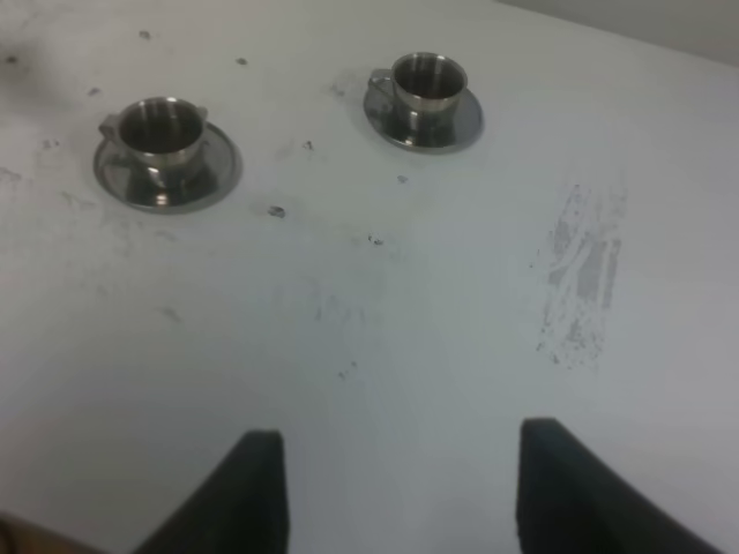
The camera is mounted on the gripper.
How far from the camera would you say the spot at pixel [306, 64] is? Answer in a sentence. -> The depth of the spot at pixel [306, 64] is 58.6 centimetres.
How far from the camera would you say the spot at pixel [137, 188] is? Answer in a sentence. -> The depth of the spot at pixel [137, 188] is 46.4 centimetres.
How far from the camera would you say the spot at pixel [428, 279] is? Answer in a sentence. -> The depth of the spot at pixel [428, 279] is 45.5 centimetres.
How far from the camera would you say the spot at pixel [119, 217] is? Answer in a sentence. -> The depth of the spot at pixel [119, 217] is 45.9 centimetres.
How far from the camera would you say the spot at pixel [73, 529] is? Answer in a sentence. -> The depth of the spot at pixel [73, 529] is 8.7 centimetres.
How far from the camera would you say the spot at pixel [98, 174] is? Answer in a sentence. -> The depth of the spot at pixel [98, 174] is 47.5 centimetres.
